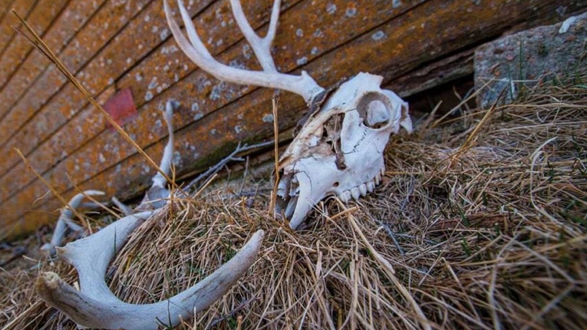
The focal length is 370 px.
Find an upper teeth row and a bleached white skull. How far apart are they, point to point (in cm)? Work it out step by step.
Upper teeth row: at (362, 188), depth ~ 44.0 cm
Bleached white skull: at (340, 146), depth ~ 43.5 cm
Offset across the image ~ 5.6 cm
Depth offset = 44.0 - 43.5 = 0.5 cm
Distance = sqrt(offset across the image**2 + depth offset**2) = sqrt(5.6**2 + 0.5**2) = 5.6 cm
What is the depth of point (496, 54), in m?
0.51
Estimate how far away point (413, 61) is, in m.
0.57
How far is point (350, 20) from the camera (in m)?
0.60
